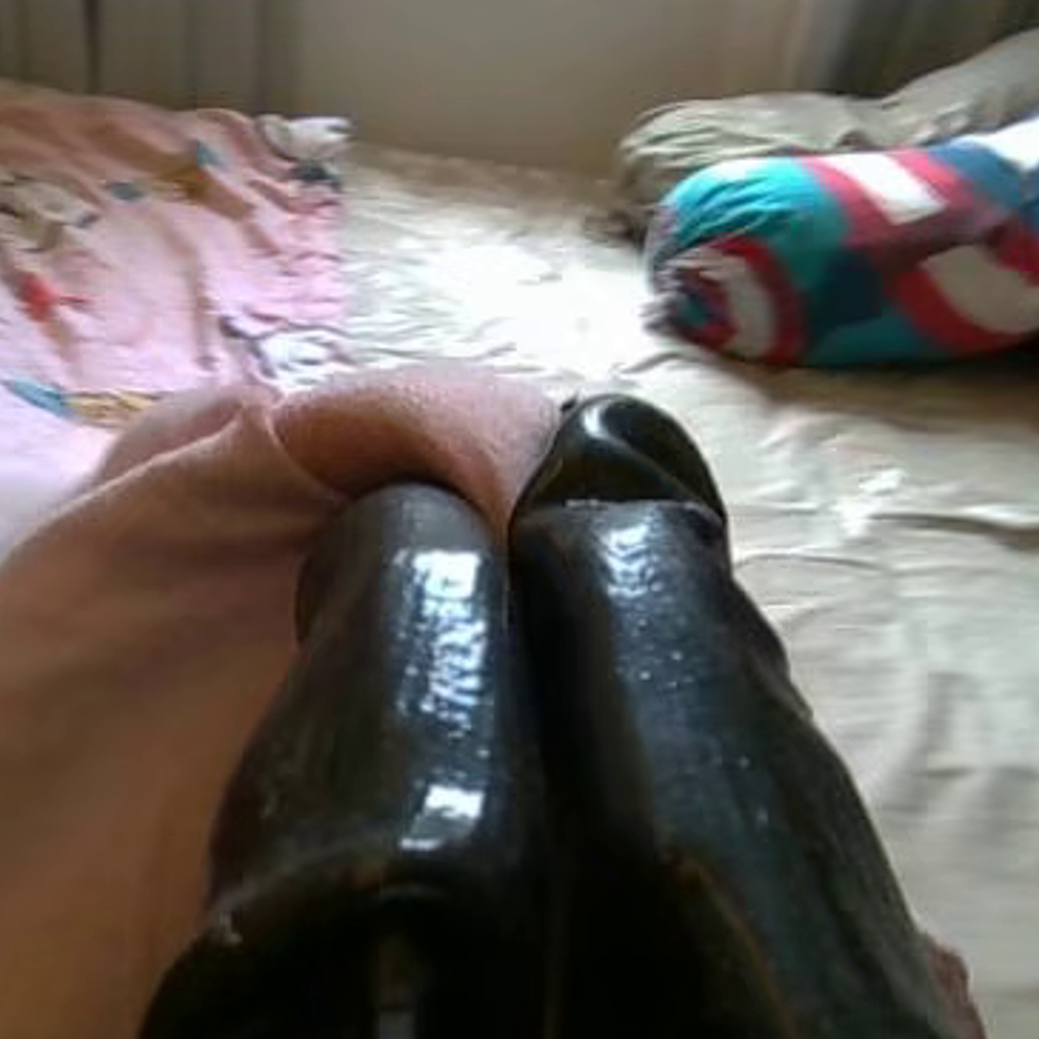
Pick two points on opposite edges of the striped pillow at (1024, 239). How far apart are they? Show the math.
Physical size ~ 21.2 cm
Edges: (1007, 126), (1038, 332)
Size in the image = sqrt((1038 - 1007)**2 + (332 - 126)**2) = 208 px
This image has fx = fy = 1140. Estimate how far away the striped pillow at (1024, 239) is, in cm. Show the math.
Depth = focal length * physical size / size in the image = 1140 * 21.2 / 208 = 116.2 cm
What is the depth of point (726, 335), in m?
1.123
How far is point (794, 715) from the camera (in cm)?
7.4
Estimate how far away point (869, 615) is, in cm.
82.7
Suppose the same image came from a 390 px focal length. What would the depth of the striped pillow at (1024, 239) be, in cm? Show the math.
Depth = focal length * physical size / size in the image = 390 * 21.2 / 208 = 39.8 cm
